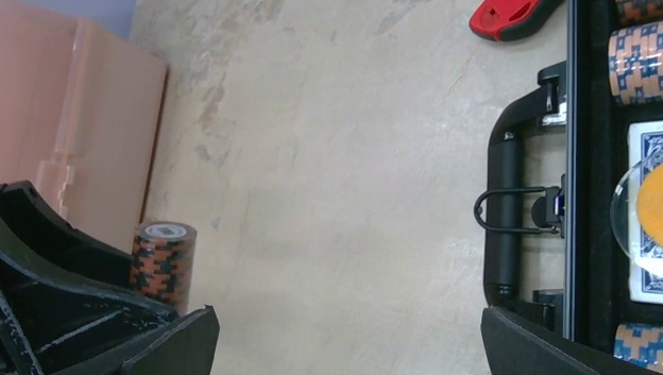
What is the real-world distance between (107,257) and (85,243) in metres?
0.017

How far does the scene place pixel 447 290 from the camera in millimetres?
312

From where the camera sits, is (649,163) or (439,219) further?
(439,219)

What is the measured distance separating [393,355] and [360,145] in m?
0.170

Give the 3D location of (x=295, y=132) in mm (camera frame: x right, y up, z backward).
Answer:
(-34, 53, -449)

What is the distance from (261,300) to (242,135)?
17.9 cm

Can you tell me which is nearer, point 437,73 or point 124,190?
point 437,73

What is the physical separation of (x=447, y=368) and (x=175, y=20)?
0.587 m

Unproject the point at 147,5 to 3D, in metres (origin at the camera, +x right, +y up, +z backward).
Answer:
(-0.288, 0.284, -0.742)

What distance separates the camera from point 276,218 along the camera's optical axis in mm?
447

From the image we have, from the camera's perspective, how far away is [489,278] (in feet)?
0.902

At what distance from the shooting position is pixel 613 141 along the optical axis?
0.227 meters

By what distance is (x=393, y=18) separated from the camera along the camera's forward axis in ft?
1.277

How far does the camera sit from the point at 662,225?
0.676ft

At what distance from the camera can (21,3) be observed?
1.709 ft

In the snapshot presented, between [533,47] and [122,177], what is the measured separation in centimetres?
50.4

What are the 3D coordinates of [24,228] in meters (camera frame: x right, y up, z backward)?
(-0.196, -0.027, -0.303)

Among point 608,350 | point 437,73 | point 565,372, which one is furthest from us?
point 437,73

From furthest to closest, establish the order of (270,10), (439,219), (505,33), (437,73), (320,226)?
(270,10), (320,226), (437,73), (439,219), (505,33)

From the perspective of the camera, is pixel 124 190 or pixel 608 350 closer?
pixel 608 350

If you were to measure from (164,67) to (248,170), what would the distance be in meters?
0.252

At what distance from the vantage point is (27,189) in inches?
11.95

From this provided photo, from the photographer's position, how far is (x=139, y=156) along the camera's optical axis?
24.30 inches
